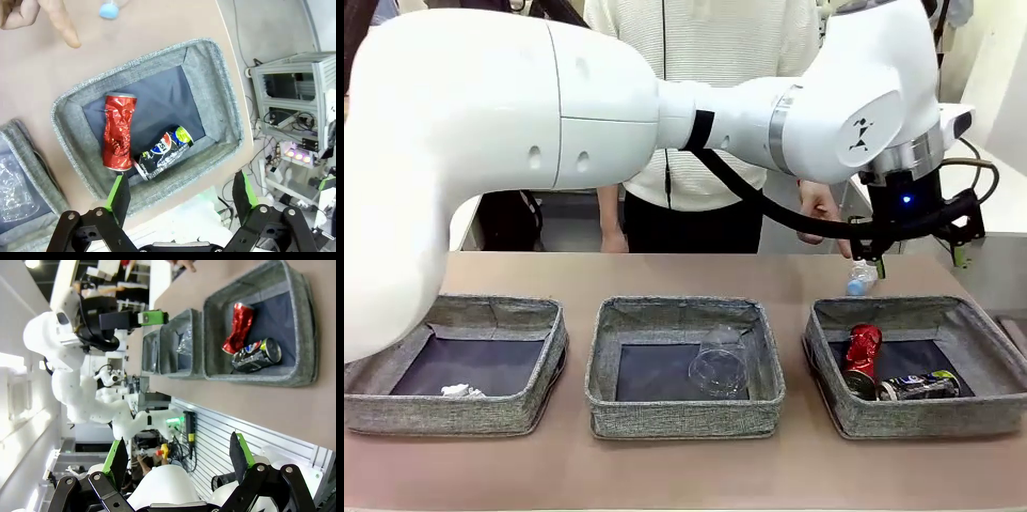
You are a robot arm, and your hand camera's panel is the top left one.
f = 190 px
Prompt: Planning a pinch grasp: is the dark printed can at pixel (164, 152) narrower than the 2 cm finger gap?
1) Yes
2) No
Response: 2

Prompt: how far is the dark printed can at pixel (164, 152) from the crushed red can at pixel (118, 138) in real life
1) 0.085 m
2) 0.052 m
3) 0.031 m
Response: 1

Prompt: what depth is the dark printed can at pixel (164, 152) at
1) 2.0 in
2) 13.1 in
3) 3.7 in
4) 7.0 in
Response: 2

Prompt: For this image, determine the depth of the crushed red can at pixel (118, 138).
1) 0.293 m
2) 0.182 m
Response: 1

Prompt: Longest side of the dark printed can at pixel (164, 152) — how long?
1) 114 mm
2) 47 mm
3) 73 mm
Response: 1

